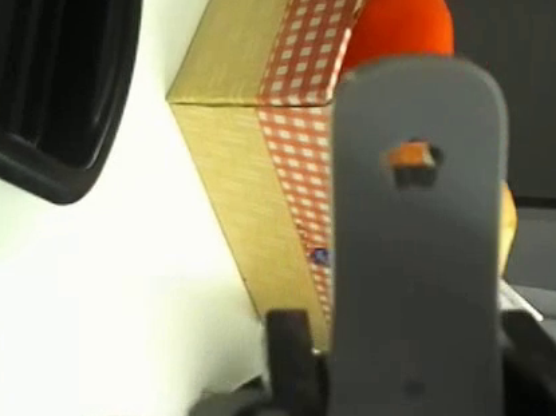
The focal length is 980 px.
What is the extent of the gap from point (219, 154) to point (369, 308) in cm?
38.8

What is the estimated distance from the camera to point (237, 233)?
599mm

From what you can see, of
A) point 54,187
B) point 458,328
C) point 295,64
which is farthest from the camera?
point 295,64

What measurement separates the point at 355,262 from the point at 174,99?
0.375 metres

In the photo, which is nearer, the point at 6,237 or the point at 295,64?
the point at 6,237

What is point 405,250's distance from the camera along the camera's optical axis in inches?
5.92

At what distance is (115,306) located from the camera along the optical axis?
1.555ft

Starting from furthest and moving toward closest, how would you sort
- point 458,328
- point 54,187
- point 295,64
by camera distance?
1. point 295,64
2. point 54,187
3. point 458,328

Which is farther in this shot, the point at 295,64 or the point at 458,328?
the point at 295,64

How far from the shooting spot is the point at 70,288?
1.413 ft

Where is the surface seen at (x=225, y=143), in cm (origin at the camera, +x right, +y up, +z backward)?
(-2.8, 3.4, -52.4)

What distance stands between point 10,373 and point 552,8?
3.780 m

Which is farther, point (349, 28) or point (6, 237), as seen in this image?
point (349, 28)

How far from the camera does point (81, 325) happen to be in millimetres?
443

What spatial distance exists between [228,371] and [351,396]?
1.578 ft

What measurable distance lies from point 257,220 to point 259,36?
4.48 inches

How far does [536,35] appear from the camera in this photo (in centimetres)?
390.9

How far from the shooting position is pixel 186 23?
0.532m

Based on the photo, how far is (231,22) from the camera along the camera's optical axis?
1.755 feet

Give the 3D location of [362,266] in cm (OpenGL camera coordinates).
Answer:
(1.3, -0.9, -15.2)

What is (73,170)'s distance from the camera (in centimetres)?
37.8

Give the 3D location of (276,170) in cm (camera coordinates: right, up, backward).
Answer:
(-0.1, 2.0, -52.2)
